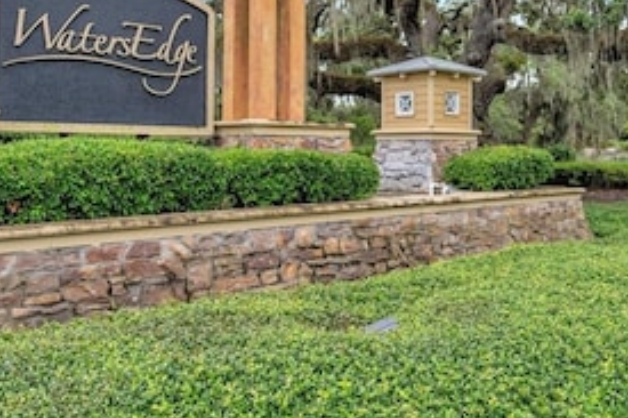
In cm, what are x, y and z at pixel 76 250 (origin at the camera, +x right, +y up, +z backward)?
(-152, -24, -427)

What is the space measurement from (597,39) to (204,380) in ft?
33.5

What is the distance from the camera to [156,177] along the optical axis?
15.7ft

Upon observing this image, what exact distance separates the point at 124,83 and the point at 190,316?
2.52 m

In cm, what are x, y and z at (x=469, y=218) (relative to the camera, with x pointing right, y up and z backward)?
(167, -7, -676)

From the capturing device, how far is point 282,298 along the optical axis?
181 inches

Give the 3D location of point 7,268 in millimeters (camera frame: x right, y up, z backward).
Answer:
(-1828, -333, -4017)

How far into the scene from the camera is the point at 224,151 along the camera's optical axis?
535 centimetres

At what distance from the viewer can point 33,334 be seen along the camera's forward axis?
12.3 ft

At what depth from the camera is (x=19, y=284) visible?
4.06 m

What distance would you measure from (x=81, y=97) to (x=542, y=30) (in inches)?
380

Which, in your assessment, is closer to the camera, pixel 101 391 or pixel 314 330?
pixel 101 391

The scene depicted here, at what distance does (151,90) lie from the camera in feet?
18.9

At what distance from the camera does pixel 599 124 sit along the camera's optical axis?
41.5 feet

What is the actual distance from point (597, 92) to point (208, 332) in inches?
417

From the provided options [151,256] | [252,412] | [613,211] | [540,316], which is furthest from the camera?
[613,211]

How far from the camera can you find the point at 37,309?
413cm

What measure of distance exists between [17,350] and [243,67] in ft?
13.6

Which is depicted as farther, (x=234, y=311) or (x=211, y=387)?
(x=234, y=311)

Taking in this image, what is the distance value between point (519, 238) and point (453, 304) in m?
3.59

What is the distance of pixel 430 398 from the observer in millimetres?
2664

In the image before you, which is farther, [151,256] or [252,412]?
[151,256]

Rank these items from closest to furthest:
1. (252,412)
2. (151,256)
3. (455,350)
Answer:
(252,412)
(455,350)
(151,256)
